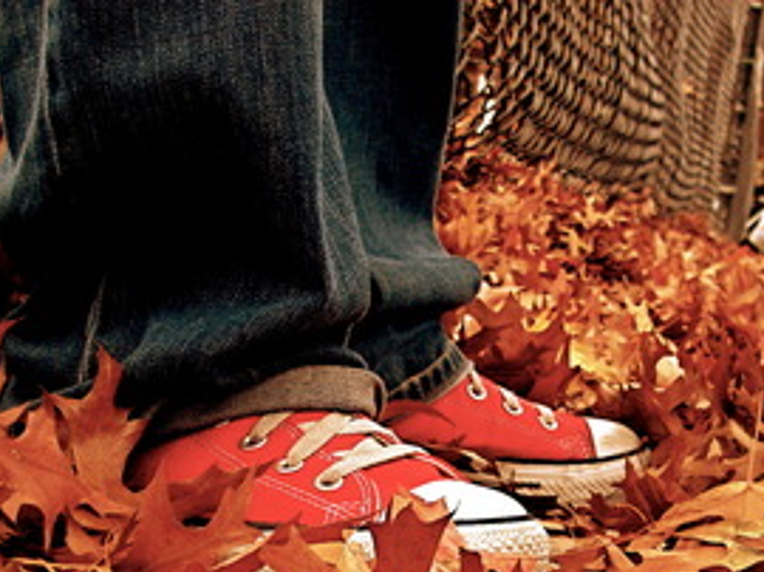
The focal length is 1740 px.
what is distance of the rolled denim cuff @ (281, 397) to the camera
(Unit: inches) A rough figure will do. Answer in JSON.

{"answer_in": 36}

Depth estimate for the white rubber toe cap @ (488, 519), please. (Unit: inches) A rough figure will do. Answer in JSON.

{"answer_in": 36}

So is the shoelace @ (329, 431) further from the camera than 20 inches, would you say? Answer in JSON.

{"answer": true}

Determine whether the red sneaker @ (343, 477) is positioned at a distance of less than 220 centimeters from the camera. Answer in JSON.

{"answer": true}

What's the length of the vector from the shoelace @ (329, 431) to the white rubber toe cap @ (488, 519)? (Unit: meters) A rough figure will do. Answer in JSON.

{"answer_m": 0.10}

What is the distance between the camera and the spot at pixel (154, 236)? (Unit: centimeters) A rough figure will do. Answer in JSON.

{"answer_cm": 91}

